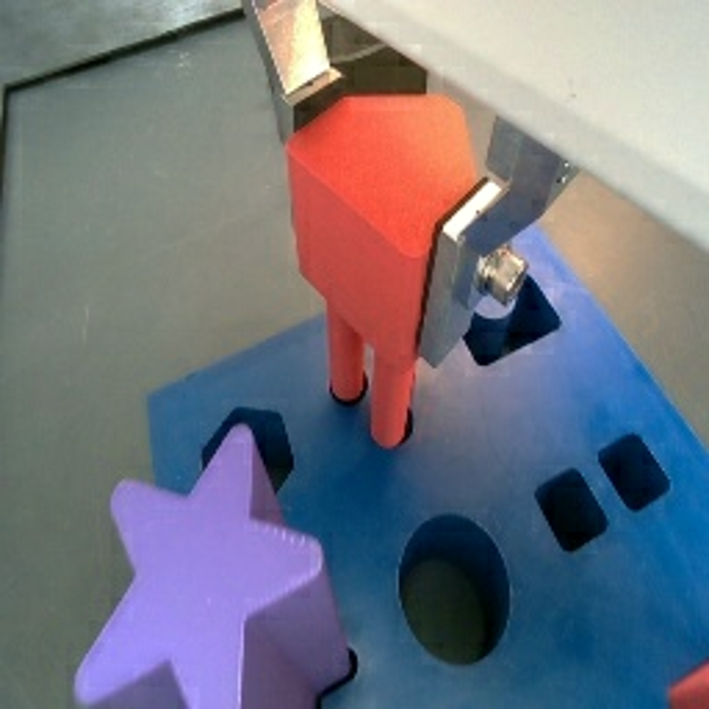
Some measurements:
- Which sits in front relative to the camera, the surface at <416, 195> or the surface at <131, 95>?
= surface at <416, 195>
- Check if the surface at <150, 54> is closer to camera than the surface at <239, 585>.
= no
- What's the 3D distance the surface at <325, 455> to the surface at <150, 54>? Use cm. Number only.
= 44.7
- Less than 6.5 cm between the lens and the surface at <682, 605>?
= no
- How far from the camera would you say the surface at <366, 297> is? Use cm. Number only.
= 13.2
